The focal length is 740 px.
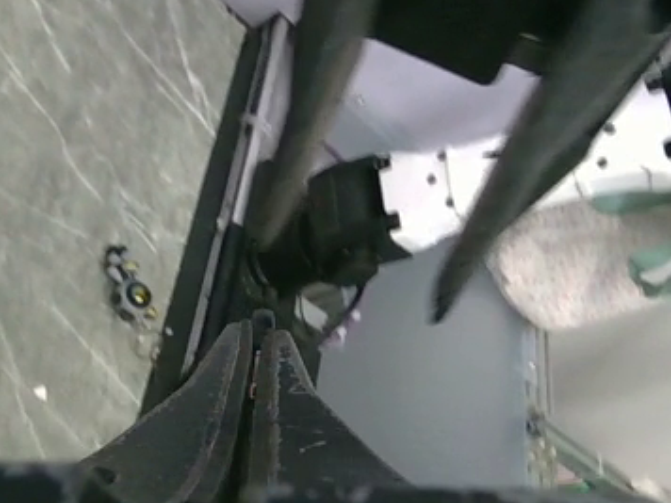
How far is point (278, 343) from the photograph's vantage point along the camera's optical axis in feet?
0.431

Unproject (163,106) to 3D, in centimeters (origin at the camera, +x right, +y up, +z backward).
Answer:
(-14.5, 12.2, -61.3)

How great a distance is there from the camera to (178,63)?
645 mm

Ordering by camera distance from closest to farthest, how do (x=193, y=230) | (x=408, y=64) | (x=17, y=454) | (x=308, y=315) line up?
(x=17, y=454)
(x=193, y=230)
(x=308, y=315)
(x=408, y=64)

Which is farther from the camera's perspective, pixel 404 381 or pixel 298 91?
pixel 404 381

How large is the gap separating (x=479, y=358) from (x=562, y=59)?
76.5 cm

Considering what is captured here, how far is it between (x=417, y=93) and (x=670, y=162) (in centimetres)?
42.4

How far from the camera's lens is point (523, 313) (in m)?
1.002

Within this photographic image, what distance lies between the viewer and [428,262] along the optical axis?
872mm

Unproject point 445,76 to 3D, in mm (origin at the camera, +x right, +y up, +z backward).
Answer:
(122, 197, -838)

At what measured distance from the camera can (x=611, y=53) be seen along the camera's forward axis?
15.7cm

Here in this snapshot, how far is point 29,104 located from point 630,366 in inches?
53.36

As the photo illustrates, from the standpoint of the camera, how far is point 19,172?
0.488 m

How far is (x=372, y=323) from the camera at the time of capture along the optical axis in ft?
2.451

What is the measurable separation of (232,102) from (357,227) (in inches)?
8.60

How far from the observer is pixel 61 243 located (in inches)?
19.57

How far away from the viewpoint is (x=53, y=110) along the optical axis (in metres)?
0.526

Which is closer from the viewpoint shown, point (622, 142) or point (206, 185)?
point (622, 142)

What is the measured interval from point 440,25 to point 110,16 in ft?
1.514

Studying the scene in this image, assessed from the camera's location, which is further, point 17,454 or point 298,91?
point 17,454

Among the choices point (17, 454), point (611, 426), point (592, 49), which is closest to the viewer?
point (592, 49)

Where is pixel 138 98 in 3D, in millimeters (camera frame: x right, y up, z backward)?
(-161, 125, -595)

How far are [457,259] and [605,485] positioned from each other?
968mm
